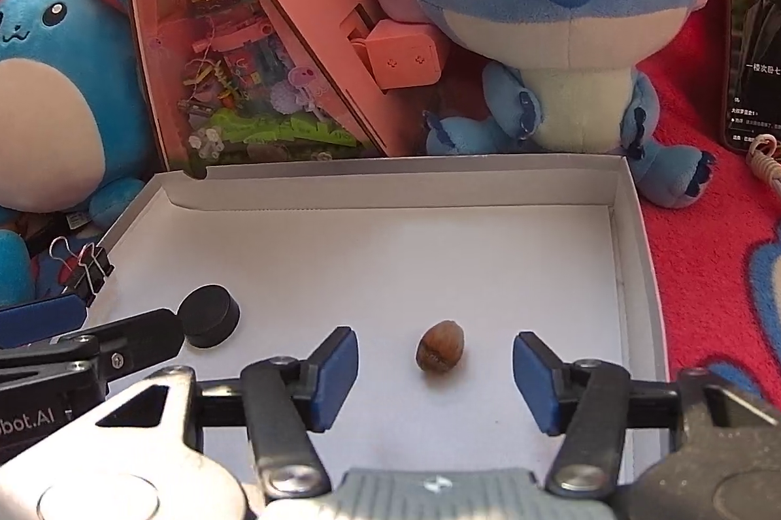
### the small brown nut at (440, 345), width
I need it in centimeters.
about 1.9 centimeters

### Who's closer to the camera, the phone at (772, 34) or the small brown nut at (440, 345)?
the small brown nut

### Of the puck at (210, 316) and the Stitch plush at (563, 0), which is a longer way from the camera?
the puck

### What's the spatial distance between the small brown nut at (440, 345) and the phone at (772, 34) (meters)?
about 0.285 meters

